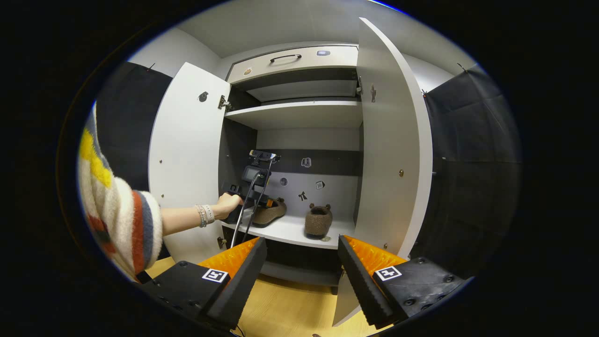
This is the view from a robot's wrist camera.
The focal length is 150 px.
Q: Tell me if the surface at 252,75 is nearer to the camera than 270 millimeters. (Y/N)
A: N
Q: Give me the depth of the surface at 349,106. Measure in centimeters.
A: 37.9 centimeters
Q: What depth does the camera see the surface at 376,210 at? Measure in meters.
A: 0.221 meters
